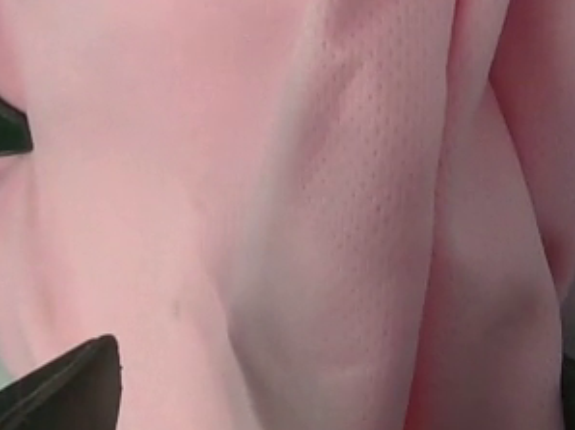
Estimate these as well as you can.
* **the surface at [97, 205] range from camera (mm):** 199
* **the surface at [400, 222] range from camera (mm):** 101
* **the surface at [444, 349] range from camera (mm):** 109
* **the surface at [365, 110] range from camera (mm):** 99
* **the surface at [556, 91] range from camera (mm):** 116
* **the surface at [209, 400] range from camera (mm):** 174
